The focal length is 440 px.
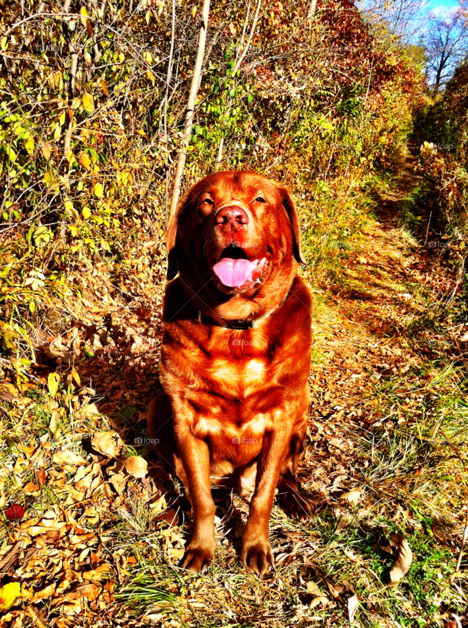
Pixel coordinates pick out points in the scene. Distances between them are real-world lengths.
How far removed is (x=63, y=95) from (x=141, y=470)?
9.35 ft

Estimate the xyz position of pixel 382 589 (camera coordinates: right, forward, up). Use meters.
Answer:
(0.69, 2.04, -1.27)

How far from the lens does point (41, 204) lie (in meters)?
3.40

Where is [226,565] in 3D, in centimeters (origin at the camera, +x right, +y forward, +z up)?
(-4, 227, -129)

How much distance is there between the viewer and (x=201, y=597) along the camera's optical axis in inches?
81.6

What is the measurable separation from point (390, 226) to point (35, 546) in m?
6.30

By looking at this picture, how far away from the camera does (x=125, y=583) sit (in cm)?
203

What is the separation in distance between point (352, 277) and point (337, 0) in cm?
497

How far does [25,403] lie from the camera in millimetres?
2865

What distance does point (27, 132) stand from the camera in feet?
8.31

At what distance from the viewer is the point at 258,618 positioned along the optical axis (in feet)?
6.57

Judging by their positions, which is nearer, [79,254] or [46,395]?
[46,395]

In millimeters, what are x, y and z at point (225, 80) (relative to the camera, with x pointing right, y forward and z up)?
(-91, 4559, 2416)

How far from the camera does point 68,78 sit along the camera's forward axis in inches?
134

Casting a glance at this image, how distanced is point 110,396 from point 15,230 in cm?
147

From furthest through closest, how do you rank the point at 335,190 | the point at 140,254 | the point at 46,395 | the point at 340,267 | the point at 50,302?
the point at 335,190, the point at 340,267, the point at 140,254, the point at 50,302, the point at 46,395

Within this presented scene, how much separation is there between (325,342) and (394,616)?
8.23 feet

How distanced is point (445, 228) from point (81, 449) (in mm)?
5060

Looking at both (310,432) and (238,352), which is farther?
(310,432)

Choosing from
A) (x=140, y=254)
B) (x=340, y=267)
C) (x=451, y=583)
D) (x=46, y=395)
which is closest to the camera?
(x=451, y=583)

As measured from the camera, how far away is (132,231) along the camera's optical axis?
434cm

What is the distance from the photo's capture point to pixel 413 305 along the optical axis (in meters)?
4.48
